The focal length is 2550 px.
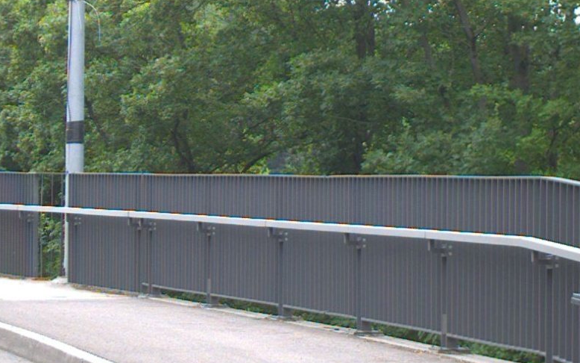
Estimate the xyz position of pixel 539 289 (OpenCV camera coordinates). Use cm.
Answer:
(172, 74, 1770)

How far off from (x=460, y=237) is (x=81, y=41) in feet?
53.5

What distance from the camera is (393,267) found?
2086 cm

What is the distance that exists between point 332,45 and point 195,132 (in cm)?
349

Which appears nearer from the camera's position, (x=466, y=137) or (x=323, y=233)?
(x=323, y=233)

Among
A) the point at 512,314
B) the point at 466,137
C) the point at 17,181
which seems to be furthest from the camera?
the point at 17,181

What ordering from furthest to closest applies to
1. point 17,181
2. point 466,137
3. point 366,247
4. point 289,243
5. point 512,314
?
point 17,181 > point 466,137 > point 289,243 > point 366,247 > point 512,314

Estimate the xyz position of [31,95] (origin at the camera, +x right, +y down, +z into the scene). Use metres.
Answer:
(-3.99, -1.31, 39.44)

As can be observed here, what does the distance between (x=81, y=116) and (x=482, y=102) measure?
8905 millimetres

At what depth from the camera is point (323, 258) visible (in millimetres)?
22701

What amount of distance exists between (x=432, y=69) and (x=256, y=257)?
5.80 m

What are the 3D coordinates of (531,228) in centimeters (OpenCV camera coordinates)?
(168, 33, 1791)

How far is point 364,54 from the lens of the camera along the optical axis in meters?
30.7

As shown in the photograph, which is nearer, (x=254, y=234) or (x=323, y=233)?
(x=323, y=233)

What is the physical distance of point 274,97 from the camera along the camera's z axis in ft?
123

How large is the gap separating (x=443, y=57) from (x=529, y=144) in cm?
611

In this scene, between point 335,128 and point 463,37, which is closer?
point 463,37

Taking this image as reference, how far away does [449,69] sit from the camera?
29.5 meters

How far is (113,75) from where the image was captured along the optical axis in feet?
120

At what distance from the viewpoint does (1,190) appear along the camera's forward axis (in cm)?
3313

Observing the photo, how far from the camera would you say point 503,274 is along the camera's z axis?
724 inches

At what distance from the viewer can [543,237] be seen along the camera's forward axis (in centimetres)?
1744

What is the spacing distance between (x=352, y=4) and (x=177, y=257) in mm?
6353
